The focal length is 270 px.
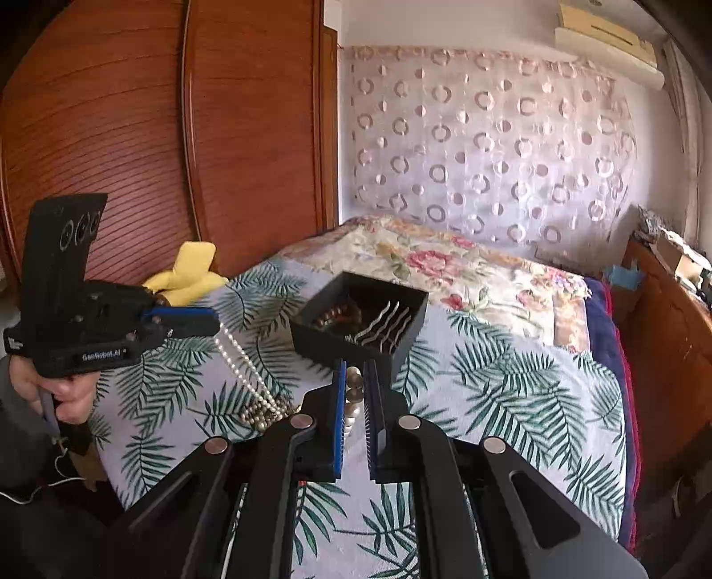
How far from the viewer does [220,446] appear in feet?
0.209

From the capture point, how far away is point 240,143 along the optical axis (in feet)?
2.874

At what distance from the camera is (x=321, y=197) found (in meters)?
1.415

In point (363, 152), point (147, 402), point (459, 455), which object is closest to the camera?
point (459, 455)

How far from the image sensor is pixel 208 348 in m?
0.342

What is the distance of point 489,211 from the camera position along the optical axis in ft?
5.896

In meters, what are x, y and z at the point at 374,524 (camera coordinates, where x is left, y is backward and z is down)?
(-0.016, -0.166, 0.181)

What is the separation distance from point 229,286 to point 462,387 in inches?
16.62

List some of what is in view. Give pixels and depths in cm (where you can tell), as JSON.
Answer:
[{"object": "circle-patterned curtain", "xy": [489, 147], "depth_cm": 155.2}, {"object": "palm-leaf cloth", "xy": [511, 392], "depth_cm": 26.9}, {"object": "floral quilt", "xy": [426, 263], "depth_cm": 115.9}, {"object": "black box", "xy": [356, 321], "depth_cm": 36.1}, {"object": "wooden wardrobe", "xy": [133, 133]}, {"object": "cream pearl necklace", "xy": [242, 364]}]

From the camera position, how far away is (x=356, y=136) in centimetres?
202.1

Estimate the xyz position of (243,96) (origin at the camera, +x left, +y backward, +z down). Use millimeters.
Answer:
(432, -780, -789)

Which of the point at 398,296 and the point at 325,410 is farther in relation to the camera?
the point at 398,296

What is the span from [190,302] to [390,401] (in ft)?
2.315

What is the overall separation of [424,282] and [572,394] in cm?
78.8

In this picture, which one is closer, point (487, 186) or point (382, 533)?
point (382, 533)

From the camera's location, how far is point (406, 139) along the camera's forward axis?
184.2 cm

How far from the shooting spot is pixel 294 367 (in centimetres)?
31.7

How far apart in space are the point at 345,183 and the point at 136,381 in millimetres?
2353
